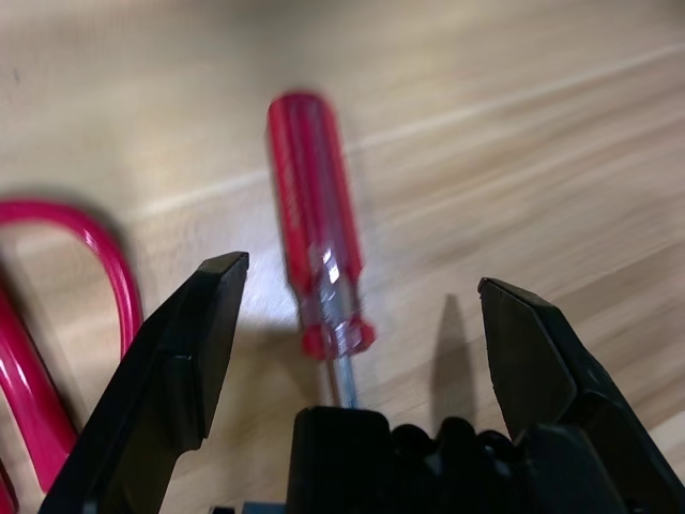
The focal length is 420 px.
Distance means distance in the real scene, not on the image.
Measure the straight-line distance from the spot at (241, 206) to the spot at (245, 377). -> about 59 mm
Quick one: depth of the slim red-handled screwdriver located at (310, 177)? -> about 133 mm
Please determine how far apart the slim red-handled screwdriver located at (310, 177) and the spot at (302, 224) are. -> about 15 mm
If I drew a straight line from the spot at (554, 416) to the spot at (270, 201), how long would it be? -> about 109 mm
